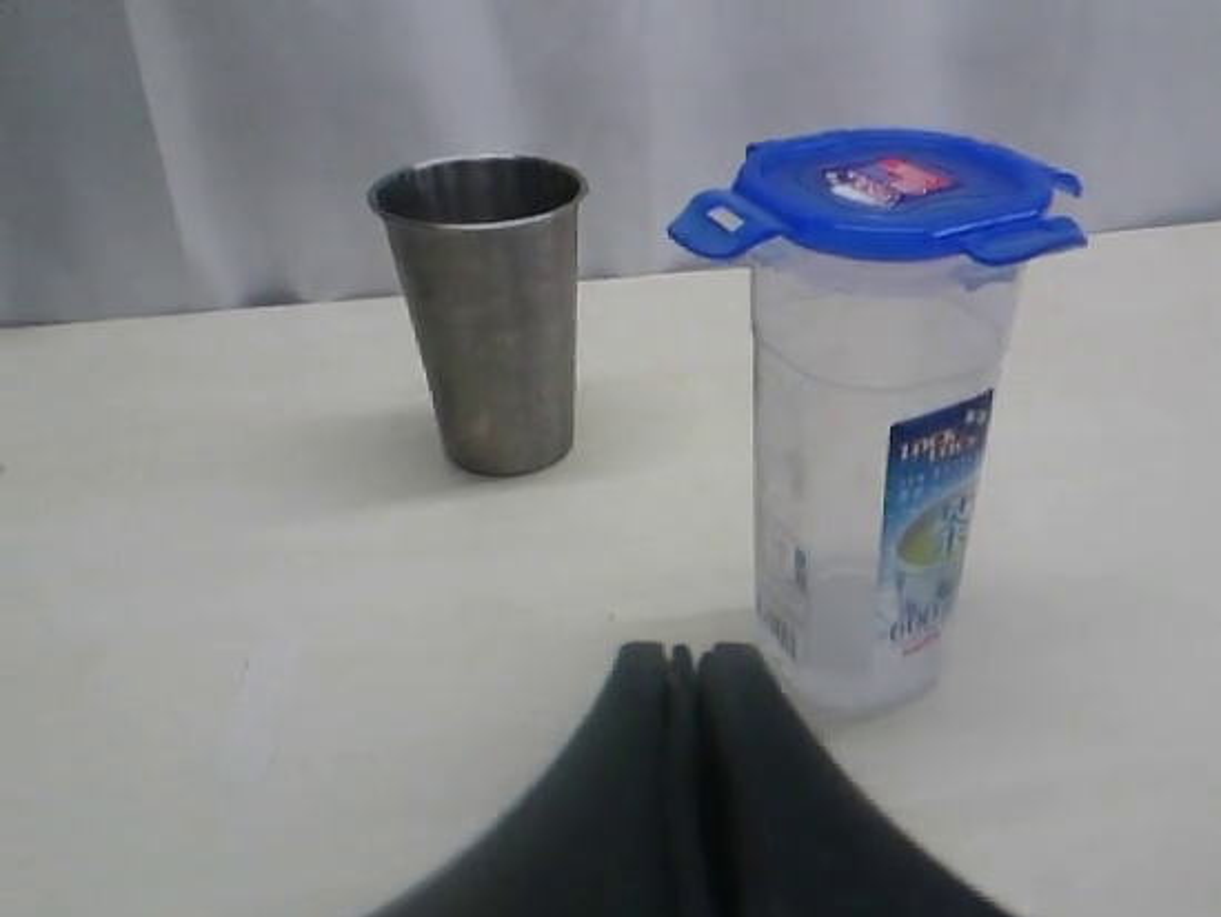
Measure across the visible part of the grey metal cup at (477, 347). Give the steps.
Real size: about 14.1 cm
Edges: (477, 158), (477, 471)
Size in the image = 471 - 158 = 313 px
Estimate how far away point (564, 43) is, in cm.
60.6
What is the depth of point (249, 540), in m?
0.461
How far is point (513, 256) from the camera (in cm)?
43.0
